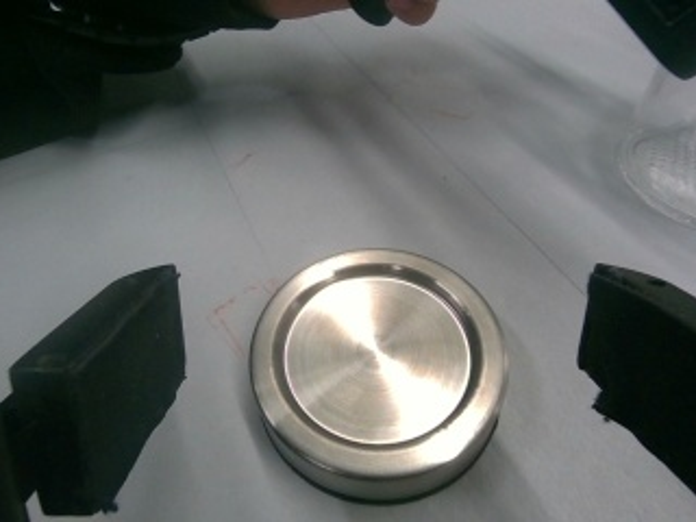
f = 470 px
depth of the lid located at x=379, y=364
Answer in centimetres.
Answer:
13.1 cm
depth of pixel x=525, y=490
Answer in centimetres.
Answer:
12.5 cm
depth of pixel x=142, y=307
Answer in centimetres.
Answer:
7.7 cm
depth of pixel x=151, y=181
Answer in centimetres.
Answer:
21.1 cm
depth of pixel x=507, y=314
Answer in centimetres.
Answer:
15.9 cm
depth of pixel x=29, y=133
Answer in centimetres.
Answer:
22.6 cm
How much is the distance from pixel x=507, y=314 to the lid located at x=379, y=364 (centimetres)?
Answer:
5.4 cm
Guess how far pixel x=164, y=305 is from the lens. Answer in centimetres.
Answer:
8.4 cm
